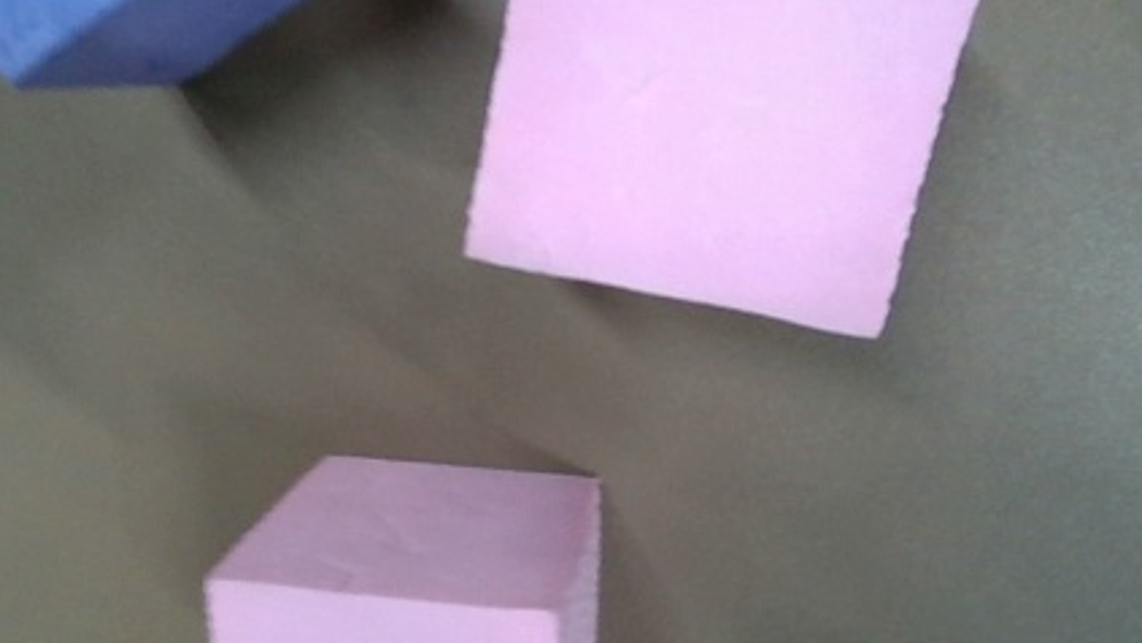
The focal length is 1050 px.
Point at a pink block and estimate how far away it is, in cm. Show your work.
Pixel: (735, 44)
Edge pixels: (502, 50), (938, 128)
Span in pixels = √((938 - 502)² + (128 - 50)²) = 443 px
Actual span ≈ 6.3 cm
Depth = focal length × actual span / span in pixels = 1050 × 6.3 / 443 = 14.9 cm
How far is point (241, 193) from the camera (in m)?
0.226
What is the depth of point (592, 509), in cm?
21.8
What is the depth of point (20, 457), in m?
0.255
